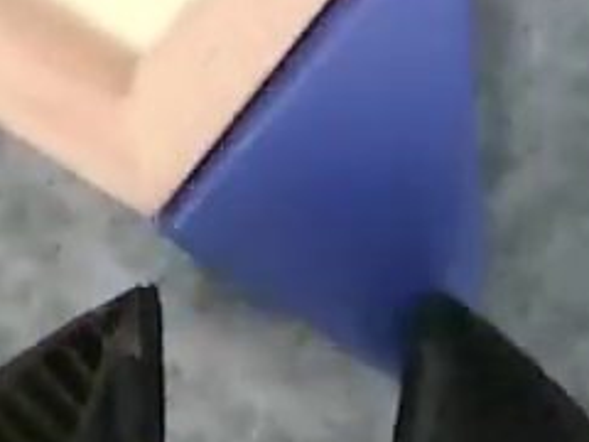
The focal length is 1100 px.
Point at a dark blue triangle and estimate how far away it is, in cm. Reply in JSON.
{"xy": [357, 173], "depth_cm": 11.2}
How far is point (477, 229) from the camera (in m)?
0.115
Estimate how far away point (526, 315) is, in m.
0.131
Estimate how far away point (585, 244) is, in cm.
12.7
